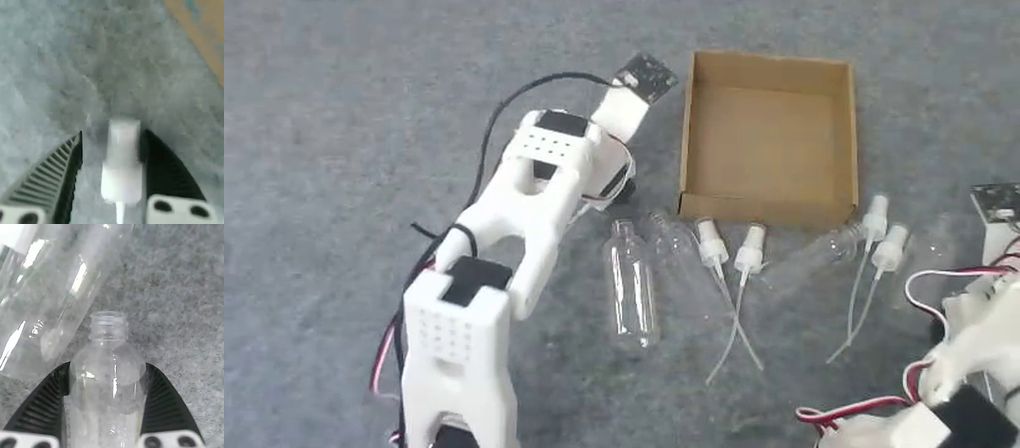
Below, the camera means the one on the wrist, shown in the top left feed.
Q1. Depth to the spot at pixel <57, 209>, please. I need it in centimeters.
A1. 7.7

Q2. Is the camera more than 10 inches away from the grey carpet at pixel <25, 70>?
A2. No.

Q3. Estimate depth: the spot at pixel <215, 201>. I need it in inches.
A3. 6.1

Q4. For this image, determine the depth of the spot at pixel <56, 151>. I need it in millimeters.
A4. 110

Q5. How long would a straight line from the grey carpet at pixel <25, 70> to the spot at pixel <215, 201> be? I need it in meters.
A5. 0.168

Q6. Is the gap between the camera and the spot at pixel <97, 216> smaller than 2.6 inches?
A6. No.

